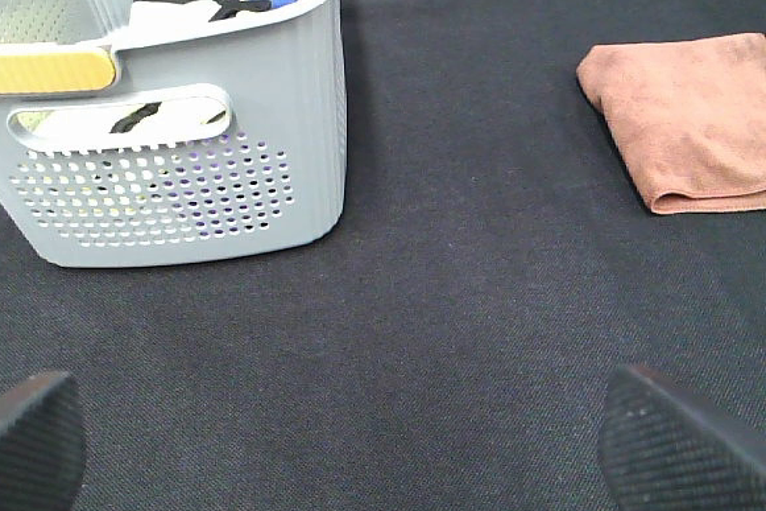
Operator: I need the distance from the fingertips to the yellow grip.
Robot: Approx. 27.9 cm
